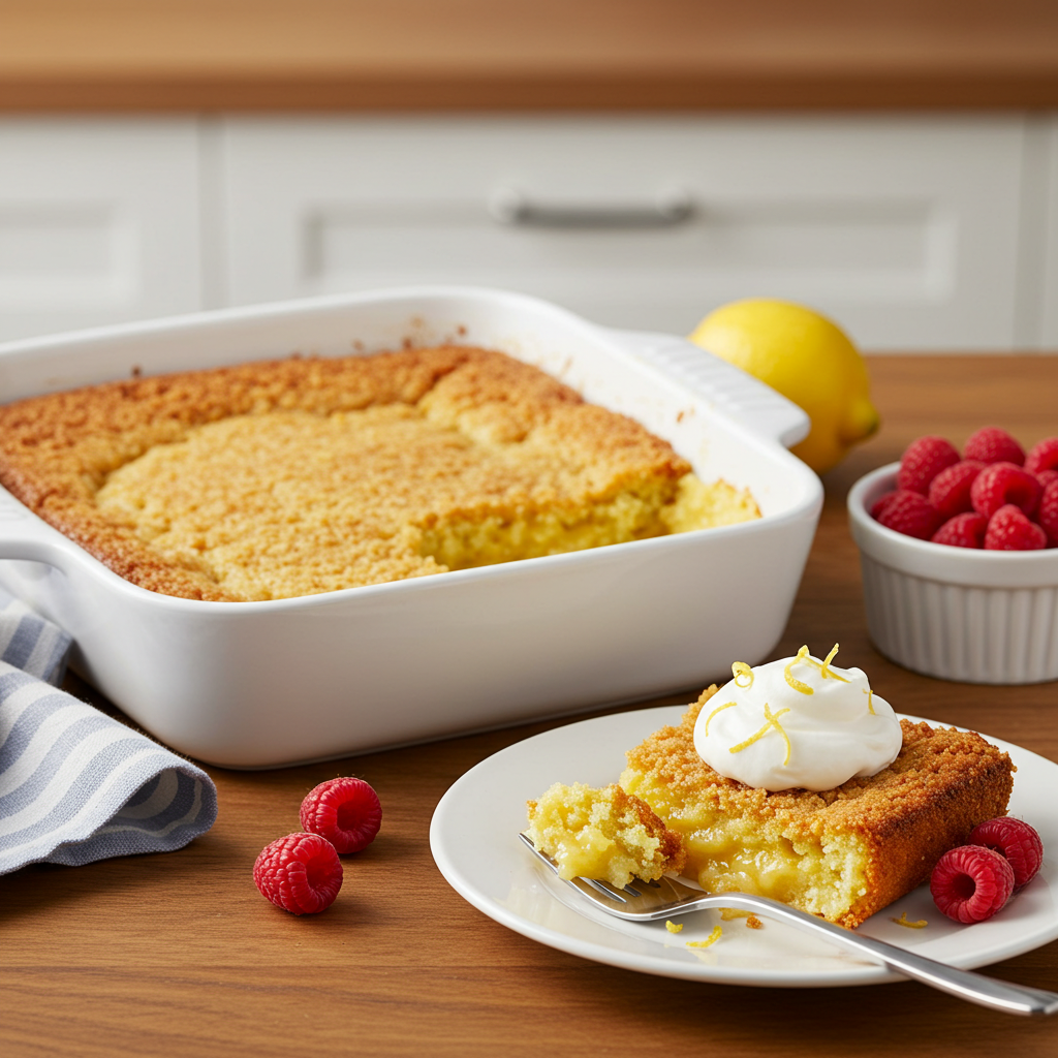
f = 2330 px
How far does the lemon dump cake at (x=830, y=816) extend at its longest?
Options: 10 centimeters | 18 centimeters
10 centimeters
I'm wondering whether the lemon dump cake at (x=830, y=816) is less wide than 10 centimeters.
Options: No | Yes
Yes
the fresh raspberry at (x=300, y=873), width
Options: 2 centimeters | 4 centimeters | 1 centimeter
2 centimeters
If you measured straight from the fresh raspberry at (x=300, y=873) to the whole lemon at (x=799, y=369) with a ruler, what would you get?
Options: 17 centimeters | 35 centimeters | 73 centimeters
35 centimeters
